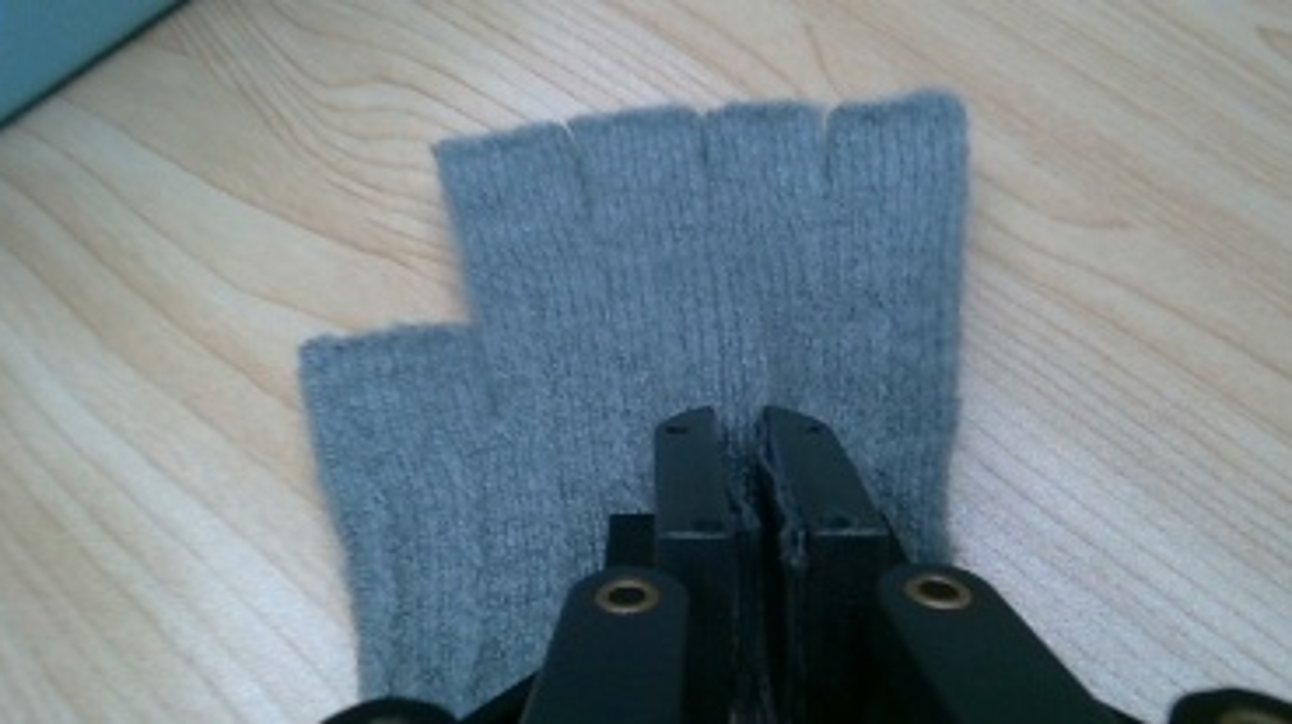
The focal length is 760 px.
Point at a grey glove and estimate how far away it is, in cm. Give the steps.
Location: (512, 435)
Edges: (316, 449), (958, 342)
Size in the image = √((958 - 316)² + (449 - 342)²) = 651 px
True size ≈ 9.6 cm
Distance = focal length × true size / size in the image = 760 × 9.6 / 651 = 11.2 cm
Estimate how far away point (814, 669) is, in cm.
7.6
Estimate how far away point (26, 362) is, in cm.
13.8
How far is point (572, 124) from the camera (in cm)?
14.2
